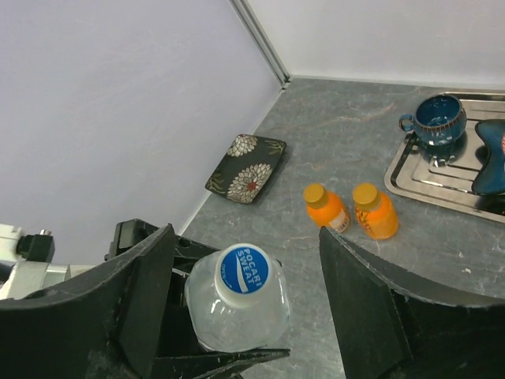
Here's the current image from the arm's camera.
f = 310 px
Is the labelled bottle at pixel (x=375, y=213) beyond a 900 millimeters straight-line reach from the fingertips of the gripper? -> no
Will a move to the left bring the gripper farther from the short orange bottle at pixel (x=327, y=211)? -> yes
